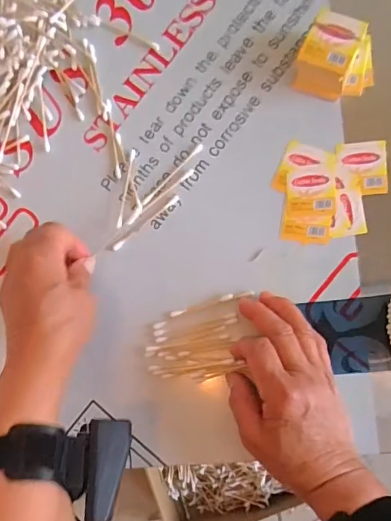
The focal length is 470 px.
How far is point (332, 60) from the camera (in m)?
0.354
